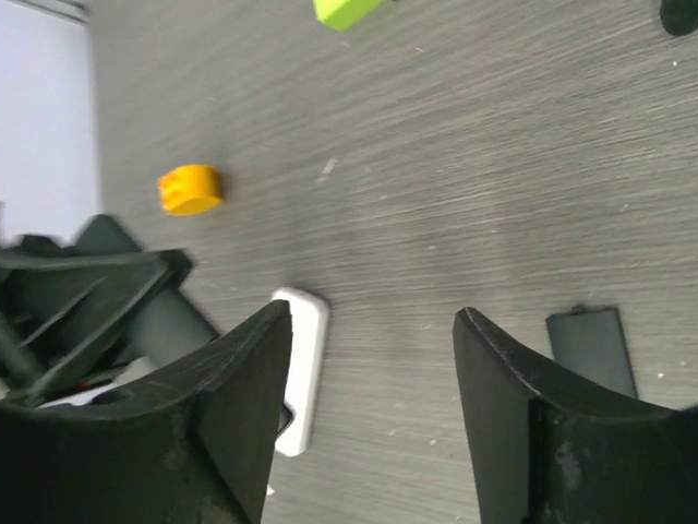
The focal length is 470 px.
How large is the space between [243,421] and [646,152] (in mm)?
229

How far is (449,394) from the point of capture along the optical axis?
0.30 metres

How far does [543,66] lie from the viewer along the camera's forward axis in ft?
0.85

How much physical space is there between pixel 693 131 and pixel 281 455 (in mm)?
382

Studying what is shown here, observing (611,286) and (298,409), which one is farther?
(298,409)

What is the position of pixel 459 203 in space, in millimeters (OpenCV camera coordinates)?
(71, -37, 296)

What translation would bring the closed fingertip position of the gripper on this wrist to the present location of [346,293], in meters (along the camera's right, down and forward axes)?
(-0.009, 0.006, 0.212)

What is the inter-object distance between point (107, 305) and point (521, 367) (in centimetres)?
21.4

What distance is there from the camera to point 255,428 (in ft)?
0.36

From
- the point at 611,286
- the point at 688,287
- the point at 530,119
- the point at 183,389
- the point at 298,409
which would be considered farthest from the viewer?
the point at 298,409

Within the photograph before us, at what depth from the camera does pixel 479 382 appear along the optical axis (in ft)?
0.36

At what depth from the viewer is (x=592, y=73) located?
24.1 centimetres

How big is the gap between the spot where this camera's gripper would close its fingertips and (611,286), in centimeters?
15.7

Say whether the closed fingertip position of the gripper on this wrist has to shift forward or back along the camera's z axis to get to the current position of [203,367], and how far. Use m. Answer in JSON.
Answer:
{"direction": "back", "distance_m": 0.054}

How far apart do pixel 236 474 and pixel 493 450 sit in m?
0.05

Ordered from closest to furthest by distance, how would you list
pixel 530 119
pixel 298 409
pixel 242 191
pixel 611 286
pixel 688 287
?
1. pixel 688 287
2. pixel 611 286
3. pixel 530 119
4. pixel 298 409
5. pixel 242 191

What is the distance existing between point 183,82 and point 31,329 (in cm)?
34.6

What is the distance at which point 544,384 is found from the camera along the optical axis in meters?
0.08

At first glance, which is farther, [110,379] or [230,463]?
[110,379]

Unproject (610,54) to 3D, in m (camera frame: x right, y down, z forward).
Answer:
(0.136, -0.108, 0.235)

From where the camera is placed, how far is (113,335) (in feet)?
0.79

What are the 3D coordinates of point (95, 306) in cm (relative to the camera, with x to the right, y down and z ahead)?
(-12.6, 2.2, 24.2)

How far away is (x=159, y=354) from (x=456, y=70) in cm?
23.9

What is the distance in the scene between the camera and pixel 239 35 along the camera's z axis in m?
0.44

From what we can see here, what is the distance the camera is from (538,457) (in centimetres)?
7.0

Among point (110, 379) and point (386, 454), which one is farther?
point (386, 454)

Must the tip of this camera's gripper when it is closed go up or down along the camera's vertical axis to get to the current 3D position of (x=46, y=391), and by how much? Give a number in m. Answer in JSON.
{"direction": "down", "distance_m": 0.045}
